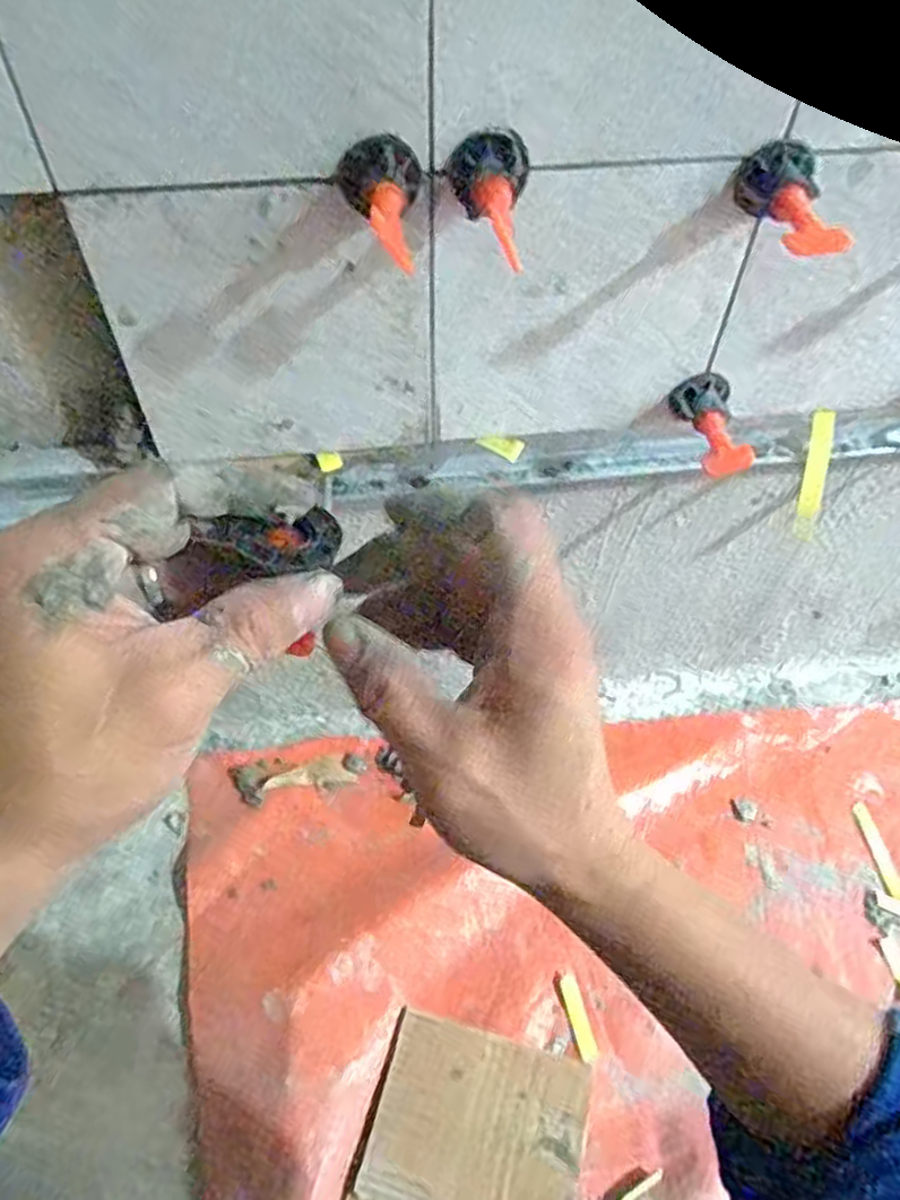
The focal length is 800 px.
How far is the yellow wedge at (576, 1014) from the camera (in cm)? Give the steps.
Edges: (564, 974), (592, 1065)
True span ≈ 7.4 cm
Apparent span = √((592 − 564)² + (1065 − 974)²) = 95 px
Depth = focal length × true span / apparent span = 800 × 7.4 / 95 = 62.3 cm
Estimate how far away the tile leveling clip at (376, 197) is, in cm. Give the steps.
Edges: (335, 169), (413, 269)
True span ≈ 4.9 cm
Apparent span = √((413 − 335)² + (269 − 169)²) = 127 px
Depth = focal length × true span / apparent span = 800 × 4.9 / 127 = 30.9 cm
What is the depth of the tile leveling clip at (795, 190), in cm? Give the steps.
Edges: (769, 141), (820, 257)
True span ≈ 5.3 cm
Apparent span = √((820 − 769)² + (257 − 141)²) = 127 px
Depth = focal length × true span / apparent span = 800 × 5.3 / 127 = 33.4 cm
